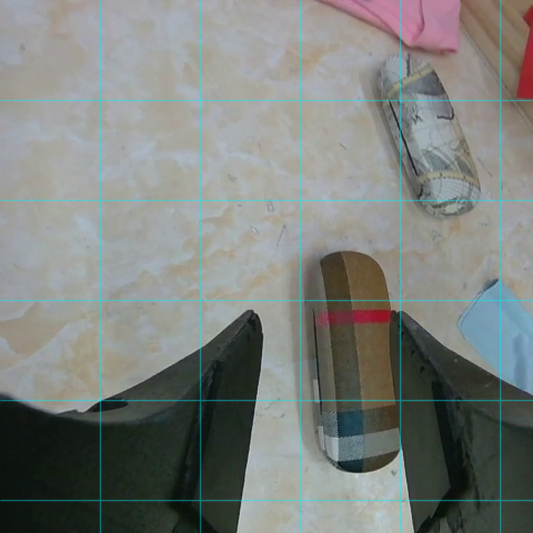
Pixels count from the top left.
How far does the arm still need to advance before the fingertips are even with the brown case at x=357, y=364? 62 millimetres
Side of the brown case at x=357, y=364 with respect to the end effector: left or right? right
